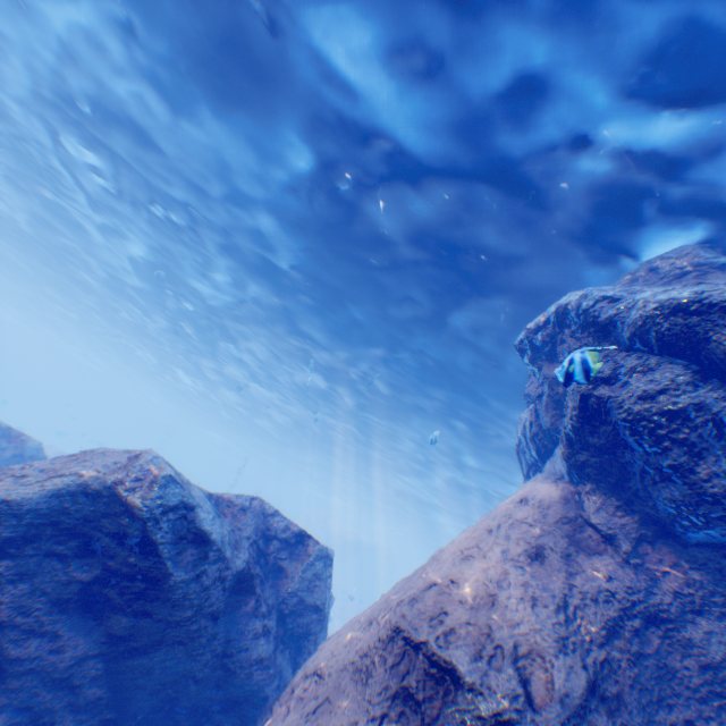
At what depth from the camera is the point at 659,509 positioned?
5004mm

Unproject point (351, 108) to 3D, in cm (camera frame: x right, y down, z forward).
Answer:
(-25, -529, 754)

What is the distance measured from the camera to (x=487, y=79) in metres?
6.13

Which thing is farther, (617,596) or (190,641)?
(190,641)

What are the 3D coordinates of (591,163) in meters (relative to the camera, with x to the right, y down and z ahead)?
(4.04, -3.52, 6.42)

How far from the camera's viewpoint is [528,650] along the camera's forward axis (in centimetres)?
416

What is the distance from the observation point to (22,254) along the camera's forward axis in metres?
27.0

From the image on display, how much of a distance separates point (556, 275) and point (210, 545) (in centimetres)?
891

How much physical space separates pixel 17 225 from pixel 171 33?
73.0 ft

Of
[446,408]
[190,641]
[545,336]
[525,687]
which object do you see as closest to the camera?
[525,687]

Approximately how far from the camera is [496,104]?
636 cm

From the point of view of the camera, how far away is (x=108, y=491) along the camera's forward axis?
543 cm

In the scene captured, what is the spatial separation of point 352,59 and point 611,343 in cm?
683

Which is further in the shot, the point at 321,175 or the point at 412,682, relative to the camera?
the point at 321,175

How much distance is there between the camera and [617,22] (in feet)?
16.3

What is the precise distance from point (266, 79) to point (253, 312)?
10.6 m

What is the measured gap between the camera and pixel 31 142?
14.1 m

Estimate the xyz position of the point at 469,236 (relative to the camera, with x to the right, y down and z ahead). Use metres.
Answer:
(2.55, -3.04, 8.71)

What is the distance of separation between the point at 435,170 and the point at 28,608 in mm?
10140

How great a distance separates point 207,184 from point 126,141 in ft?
9.69

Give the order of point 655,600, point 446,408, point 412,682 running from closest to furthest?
point 412,682 < point 655,600 < point 446,408

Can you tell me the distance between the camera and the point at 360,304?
1291 cm
